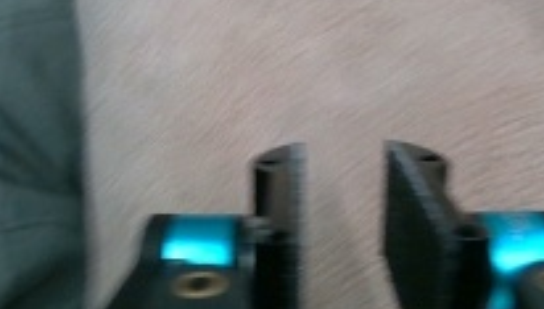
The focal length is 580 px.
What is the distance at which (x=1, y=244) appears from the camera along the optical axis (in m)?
0.262

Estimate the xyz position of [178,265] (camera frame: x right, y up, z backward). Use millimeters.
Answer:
(-12, -15, -75)

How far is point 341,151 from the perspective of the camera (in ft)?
0.532

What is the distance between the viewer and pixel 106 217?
159mm

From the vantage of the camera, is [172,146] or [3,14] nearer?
[172,146]

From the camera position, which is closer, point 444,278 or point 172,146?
point 444,278

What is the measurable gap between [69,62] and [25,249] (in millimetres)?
105

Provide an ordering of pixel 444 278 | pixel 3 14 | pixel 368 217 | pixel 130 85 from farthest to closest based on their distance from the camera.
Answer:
pixel 3 14, pixel 130 85, pixel 368 217, pixel 444 278

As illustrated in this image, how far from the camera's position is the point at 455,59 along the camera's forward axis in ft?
0.578

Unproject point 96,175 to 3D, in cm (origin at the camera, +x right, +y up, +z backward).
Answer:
(-5.1, -0.6, -16.7)

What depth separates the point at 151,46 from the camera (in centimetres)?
19.1

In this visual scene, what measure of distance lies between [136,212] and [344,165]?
5.9 cm

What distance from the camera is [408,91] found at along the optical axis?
0.171 metres

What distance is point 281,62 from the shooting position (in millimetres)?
182

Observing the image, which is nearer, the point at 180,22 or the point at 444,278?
the point at 444,278

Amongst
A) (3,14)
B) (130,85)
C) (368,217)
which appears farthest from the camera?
(3,14)

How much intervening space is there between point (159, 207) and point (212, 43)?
0.061 meters

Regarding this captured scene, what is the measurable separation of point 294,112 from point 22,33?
206mm

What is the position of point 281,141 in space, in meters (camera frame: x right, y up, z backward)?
(0.003, 0.004, -0.166)

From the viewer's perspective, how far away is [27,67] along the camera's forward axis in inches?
12.04

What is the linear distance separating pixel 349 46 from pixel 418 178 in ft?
0.329

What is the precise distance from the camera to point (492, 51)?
0.177m

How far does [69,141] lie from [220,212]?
0.173 metres
